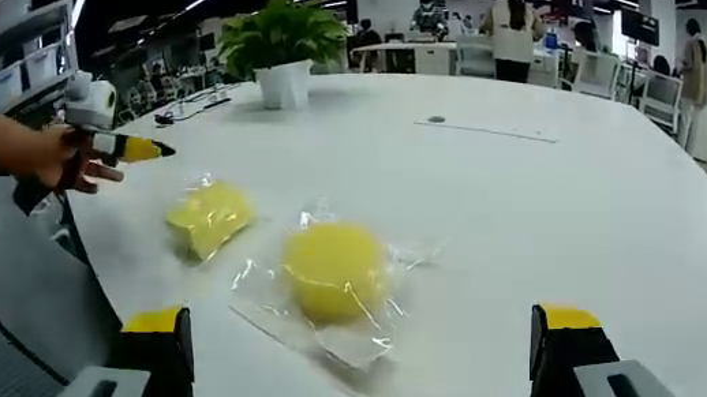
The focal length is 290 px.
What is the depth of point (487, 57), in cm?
273.7
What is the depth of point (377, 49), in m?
3.312
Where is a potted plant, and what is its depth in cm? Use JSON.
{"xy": [269, 47], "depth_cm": 67.9}
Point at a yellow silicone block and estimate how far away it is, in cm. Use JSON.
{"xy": [333, 261], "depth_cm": 20.3}
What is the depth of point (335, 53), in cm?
78.7
